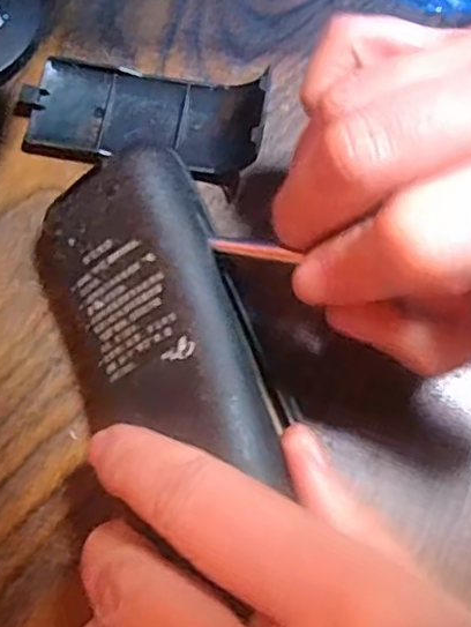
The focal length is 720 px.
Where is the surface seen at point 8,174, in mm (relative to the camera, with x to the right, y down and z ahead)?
(-67, -41, 208)

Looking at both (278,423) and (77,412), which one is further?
(77,412)

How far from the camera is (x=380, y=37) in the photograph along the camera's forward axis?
162 mm

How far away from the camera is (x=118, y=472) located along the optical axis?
15.4cm

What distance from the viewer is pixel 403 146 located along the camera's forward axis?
0.131m

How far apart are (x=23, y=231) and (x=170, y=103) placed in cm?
5.9

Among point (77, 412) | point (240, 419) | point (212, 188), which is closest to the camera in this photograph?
point (240, 419)

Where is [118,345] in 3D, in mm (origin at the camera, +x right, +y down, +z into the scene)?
(-28, 8, 174)

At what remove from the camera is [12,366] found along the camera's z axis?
19.5 centimetres

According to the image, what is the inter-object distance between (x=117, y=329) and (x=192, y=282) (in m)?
0.023

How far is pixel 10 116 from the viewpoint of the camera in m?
0.213

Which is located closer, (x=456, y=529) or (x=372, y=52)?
(x=372, y=52)

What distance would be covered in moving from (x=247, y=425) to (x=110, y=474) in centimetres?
3.1

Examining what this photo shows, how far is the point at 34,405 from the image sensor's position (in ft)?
0.634

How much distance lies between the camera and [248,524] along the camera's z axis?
13.1 cm

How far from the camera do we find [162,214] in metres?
0.170

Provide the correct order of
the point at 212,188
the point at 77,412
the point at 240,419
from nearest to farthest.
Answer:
the point at 240,419, the point at 77,412, the point at 212,188

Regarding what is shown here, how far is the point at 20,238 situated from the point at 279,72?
9.6 cm

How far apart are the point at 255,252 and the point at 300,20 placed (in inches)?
4.06

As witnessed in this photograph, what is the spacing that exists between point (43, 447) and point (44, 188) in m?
0.073

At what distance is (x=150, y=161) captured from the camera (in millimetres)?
175

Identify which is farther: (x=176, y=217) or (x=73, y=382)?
(x=73, y=382)

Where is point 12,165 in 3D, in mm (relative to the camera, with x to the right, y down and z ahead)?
(-66, -44, 210)
